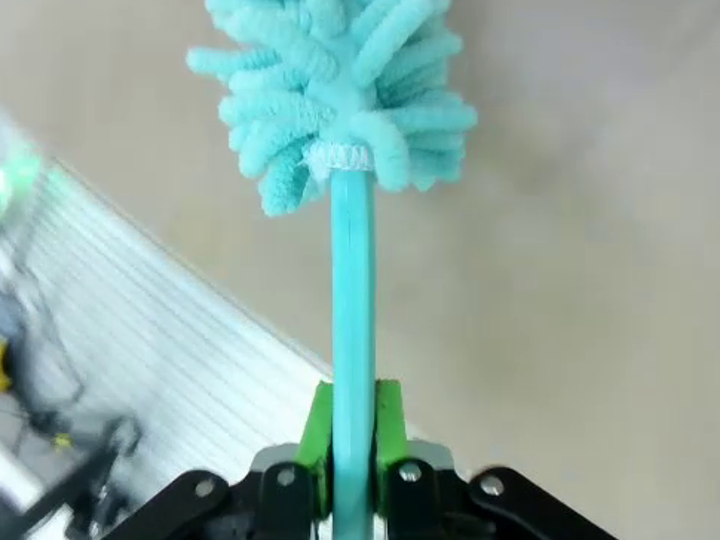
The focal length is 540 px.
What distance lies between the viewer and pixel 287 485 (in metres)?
0.10

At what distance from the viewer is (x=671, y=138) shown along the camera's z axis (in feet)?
0.79

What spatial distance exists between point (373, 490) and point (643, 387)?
235mm

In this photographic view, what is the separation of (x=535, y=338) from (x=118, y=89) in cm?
32.6

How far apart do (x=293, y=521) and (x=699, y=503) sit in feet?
1.09

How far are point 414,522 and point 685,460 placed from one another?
0.29 meters

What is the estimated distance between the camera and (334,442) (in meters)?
0.12

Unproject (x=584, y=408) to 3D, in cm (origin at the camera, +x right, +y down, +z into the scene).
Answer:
(13.6, 8.3, 30.1)

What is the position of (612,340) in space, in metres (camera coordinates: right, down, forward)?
(0.143, 0.040, 0.283)

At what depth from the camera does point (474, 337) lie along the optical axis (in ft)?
1.03

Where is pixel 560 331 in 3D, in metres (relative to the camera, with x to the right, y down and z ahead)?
(0.114, 0.035, 0.293)

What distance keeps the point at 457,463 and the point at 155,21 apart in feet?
1.18

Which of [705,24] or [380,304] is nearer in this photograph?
[705,24]

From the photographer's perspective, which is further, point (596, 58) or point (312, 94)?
point (596, 58)

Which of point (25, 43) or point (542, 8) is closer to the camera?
point (542, 8)

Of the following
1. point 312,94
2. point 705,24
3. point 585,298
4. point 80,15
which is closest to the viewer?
point 312,94

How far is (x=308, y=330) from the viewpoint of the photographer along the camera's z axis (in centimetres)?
35.2

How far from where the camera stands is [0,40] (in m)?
0.38

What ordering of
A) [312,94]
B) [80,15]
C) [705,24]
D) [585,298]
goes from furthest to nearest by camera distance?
[80,15], [585,298], [705,24], [312,94]

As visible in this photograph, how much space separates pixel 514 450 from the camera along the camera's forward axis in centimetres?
32.8

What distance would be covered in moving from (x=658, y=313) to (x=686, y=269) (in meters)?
0.03

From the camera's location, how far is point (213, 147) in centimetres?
33.6

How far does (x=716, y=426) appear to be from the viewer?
27.2 cm
